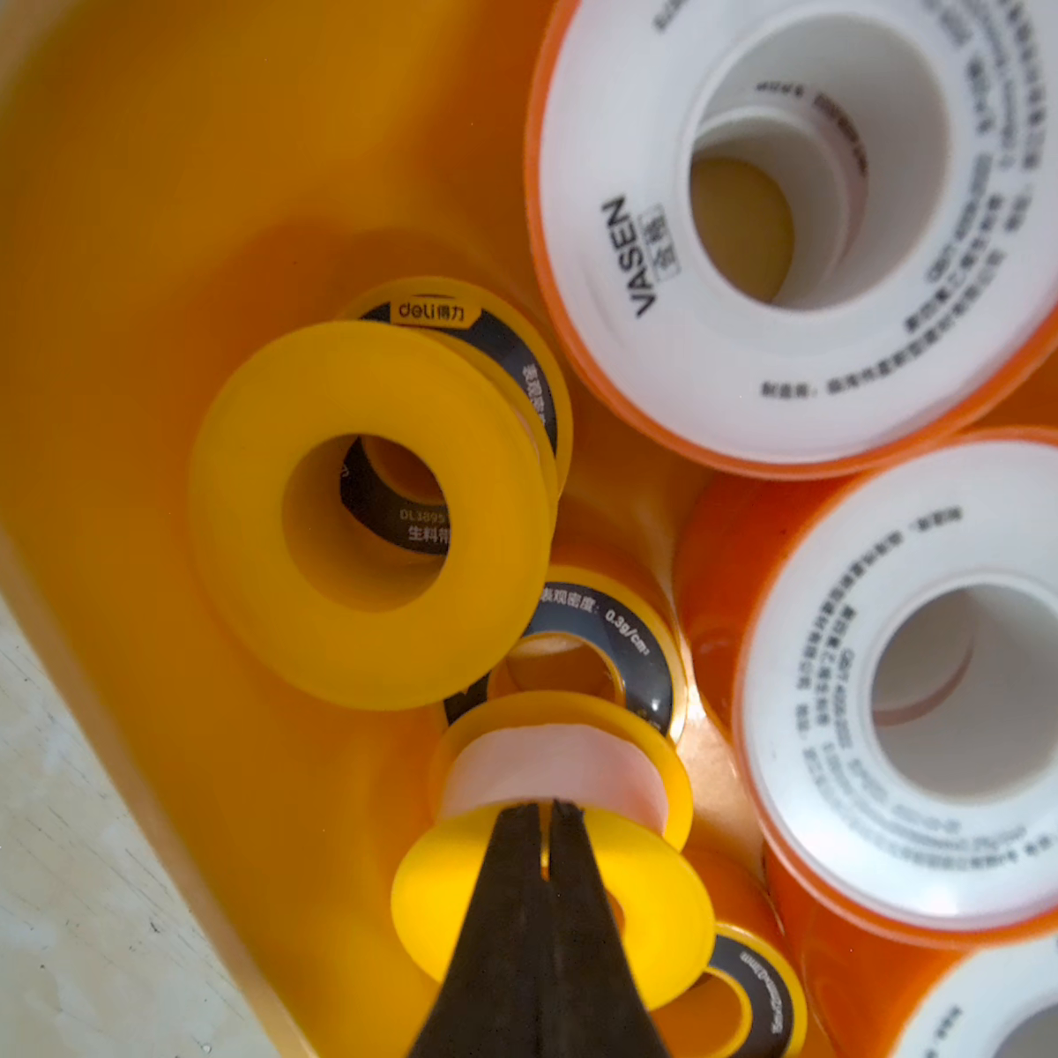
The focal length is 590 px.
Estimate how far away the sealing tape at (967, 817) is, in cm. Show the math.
Physical span ~ 6.8 cm
Edge pixels: (931, 450), (1019, 937)
Apparent span = sqrt((1019 - 931)**2 + (937 - 450)**2) = 495 px
Depth = focal length * physical span / apparent span = 590 * 6.8 / 495 = 8.1 cm
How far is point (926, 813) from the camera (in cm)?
8.4
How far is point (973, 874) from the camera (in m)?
0.085
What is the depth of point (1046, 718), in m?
0.087
